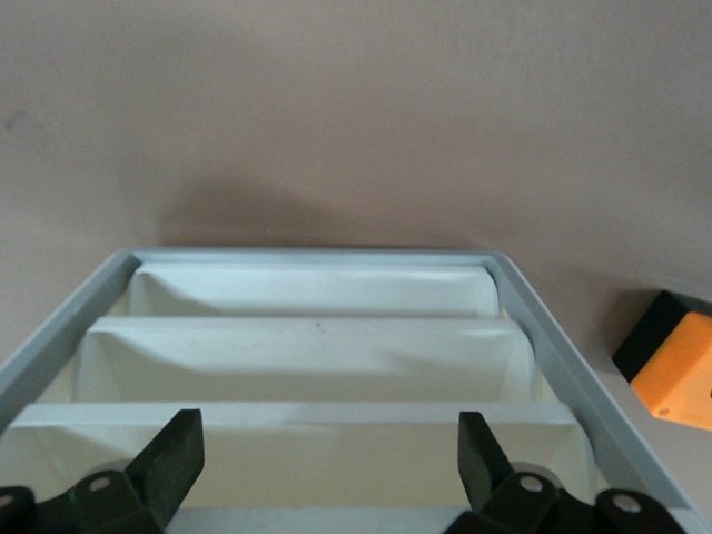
Q: Compared with pixel (x=662, y=42), is pixel (x=324, y=451) farther from the camera? True or false?
A: false
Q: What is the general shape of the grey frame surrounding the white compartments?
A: Rectangular with rounded corners
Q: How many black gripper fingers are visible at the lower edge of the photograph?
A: There are two black gripper fingers visible.
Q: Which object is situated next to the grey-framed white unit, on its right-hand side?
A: An orange and black block-like object
Q: Identify the one closer to the camera: pixel (x=67, y=438) or pixel (x=541, y=135).
A: pixel (x=67, y=438)
Q: I'm wondering how far pixel (x=541, y=135) is from the spot near (x=324, y=419). I need it in inches. A rough figure will do.
A: 9
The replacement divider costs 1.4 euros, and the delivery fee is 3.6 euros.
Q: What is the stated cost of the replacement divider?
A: The replacement divider costs 1.4 euros.
Q: Tell me the distance from the camera to pixel (x=617, y=447). I need it in inches. A rough figure will do.
A: 7
